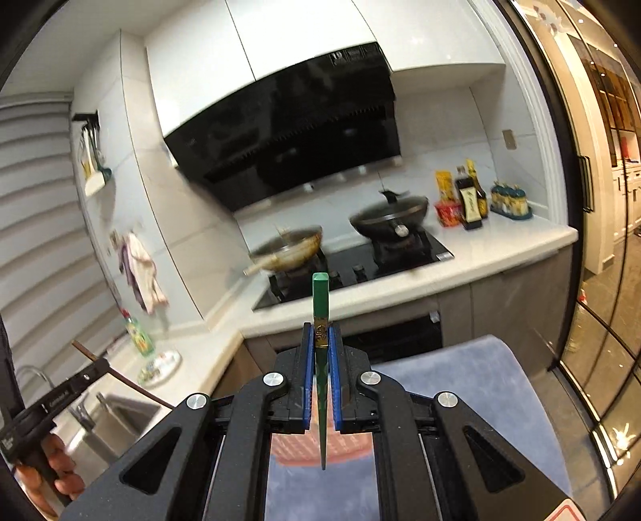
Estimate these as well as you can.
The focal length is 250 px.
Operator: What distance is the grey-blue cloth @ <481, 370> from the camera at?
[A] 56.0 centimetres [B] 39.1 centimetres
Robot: [B] 39.1 centimetres
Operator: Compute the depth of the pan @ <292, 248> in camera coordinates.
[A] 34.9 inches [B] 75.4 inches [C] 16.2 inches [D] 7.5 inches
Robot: [A] 34.9 inches
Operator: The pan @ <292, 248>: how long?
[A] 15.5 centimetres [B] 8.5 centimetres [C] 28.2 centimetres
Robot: [C] 28.2 centimetres
